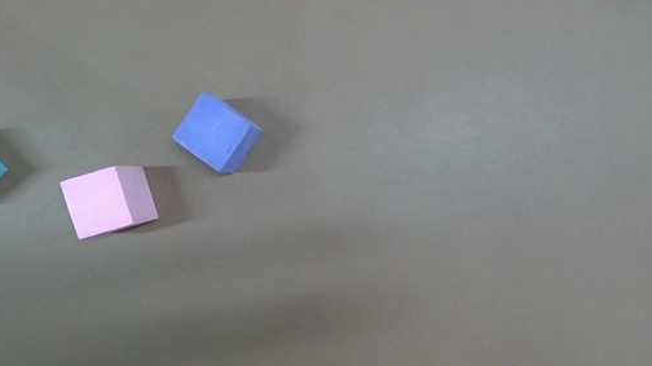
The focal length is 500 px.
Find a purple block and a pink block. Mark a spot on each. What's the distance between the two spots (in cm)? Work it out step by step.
Purple block: pixel (214, 131), depth ≈ 50.2 cm
Pink block: pixel (108, 201), depth ≈ 50.1 cm
Offset across the image ≈ 12.8 cm
Depth offset = 50.2 − 50.1 = 0.1 cm
Straight-line distance = √(offset across the image² + depth offset²) = √(12.8² + 0.1²) = 12.8 cm
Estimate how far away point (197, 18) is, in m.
0.555
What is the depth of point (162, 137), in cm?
56.1
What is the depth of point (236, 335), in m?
0.573
